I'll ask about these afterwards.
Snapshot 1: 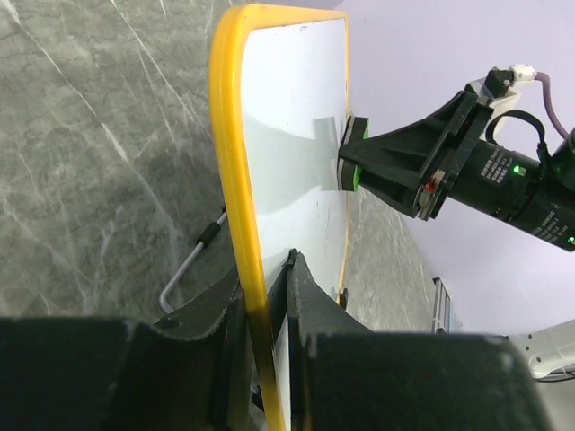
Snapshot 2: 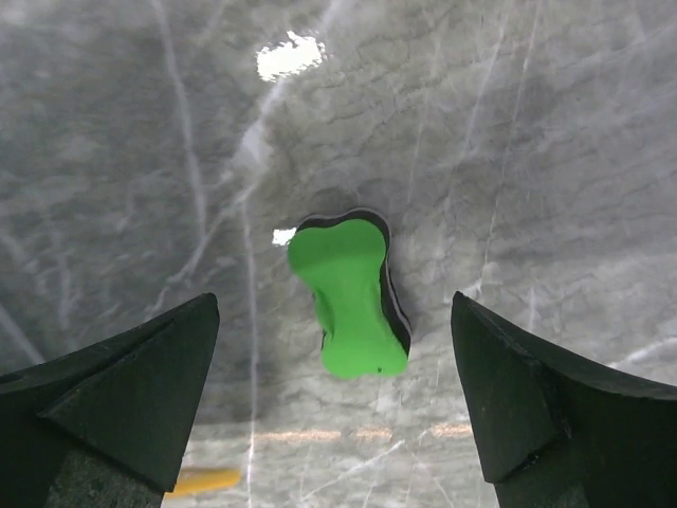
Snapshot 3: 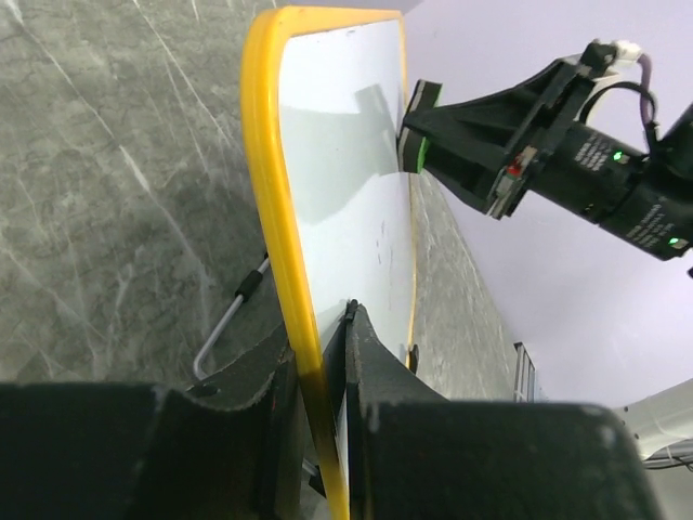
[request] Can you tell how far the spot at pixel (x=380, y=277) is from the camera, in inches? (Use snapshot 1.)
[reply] Roughly 23.7 inches.
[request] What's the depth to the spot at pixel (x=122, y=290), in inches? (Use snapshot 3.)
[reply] Approximately 9.0 inches.
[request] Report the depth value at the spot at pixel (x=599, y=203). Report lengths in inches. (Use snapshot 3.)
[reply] Maybe 11.1 inches.
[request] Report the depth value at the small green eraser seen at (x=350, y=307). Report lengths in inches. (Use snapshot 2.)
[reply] The small green eraser seen at (x=350, y=307) sits about 6.4 inches away.
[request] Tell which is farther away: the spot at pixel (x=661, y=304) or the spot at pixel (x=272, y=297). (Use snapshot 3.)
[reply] It's the spot at pixel (x=661, y=304).
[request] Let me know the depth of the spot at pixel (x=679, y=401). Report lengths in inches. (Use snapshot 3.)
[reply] The depth is 19.6 inches.
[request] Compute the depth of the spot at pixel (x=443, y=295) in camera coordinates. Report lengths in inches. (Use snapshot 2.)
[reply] Somewhere near 7.0 inches.
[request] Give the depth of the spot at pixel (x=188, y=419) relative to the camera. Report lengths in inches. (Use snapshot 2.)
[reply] 4.8 inches from the camera.
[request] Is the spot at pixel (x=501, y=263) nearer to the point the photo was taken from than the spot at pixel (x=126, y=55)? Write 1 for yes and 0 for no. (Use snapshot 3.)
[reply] 0
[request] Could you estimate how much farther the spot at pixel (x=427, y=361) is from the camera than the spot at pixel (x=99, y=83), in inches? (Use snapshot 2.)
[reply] Approximately 1.5 inches.
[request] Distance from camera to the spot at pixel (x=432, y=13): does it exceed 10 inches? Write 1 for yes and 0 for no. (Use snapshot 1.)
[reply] 1
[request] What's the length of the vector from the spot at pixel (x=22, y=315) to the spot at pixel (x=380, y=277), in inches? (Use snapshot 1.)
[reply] Close to 20.4 inches.
